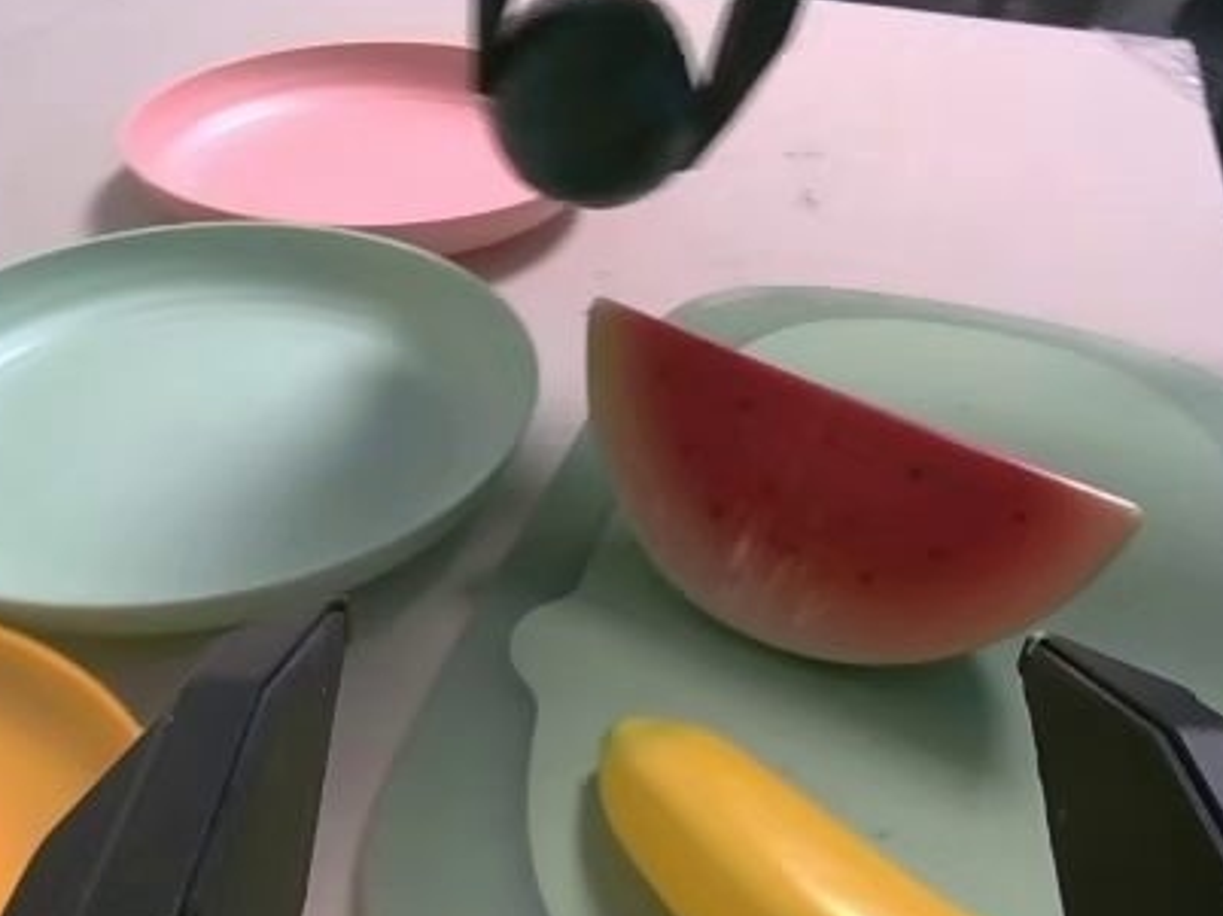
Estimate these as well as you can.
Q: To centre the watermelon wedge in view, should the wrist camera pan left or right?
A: right
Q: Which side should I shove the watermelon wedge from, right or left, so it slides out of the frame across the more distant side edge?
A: right
